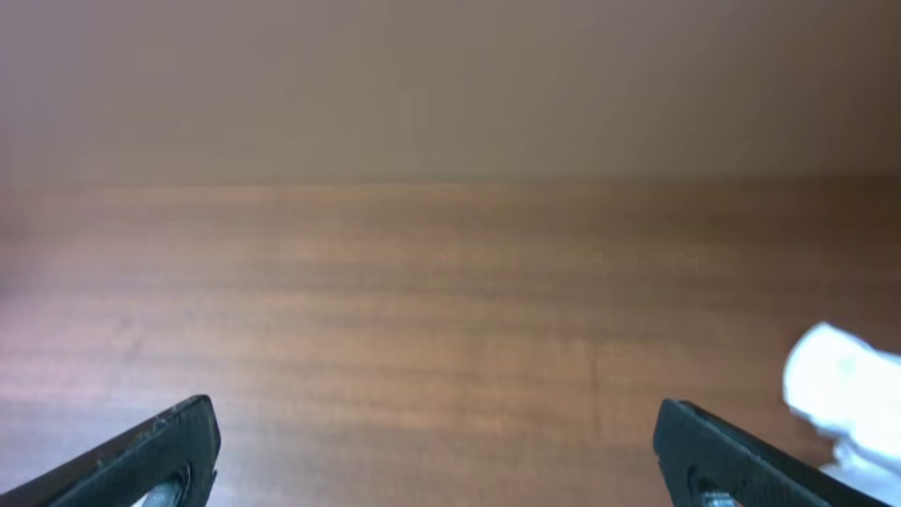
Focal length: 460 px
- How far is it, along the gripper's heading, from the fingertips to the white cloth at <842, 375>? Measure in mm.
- Approx. 215 millimetres
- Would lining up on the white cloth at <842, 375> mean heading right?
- Yes
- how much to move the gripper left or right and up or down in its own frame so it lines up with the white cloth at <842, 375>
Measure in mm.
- 311 millimetres to the right, 165 millimetres down
